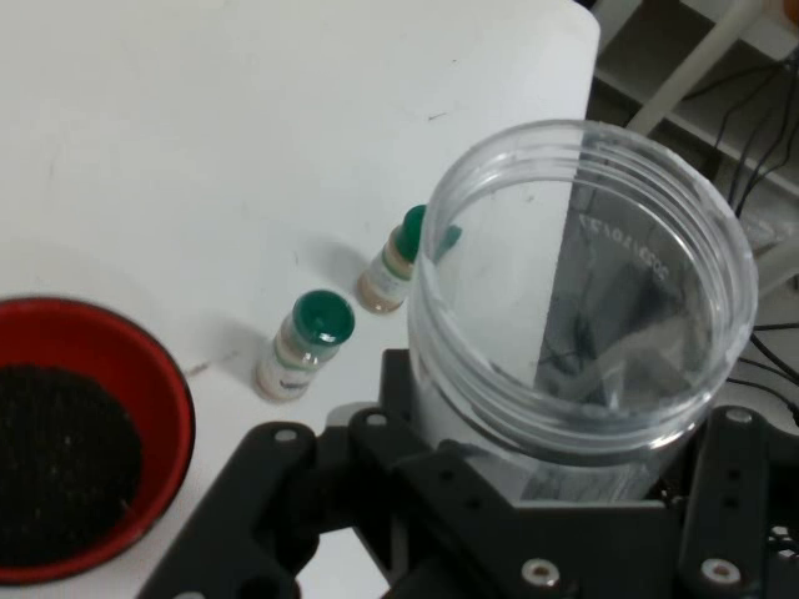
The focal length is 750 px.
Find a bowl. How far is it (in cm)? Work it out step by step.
Position in the image: (161, 376)
Edge pixels: (97, 306), (97, 565)
Apparent span = 565 − 306 = 259 px
Real span ≈ 14.0 cm
Distance from the camera = focal length × real span / apparent span = 750 × 14.0 / 259 = 40.5 cm
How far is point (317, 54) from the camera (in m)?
0.660
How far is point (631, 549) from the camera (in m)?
0.108
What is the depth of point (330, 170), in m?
0.607
